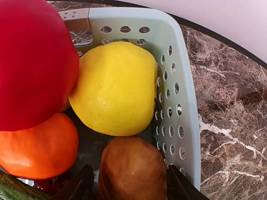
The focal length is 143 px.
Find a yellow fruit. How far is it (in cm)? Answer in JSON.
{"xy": [115, 89], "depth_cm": 8.4}
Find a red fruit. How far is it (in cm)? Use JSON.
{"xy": [33, 62], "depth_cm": 4.8}
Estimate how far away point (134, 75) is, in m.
0.086
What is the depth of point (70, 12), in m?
0.084
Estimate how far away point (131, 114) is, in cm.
8.8
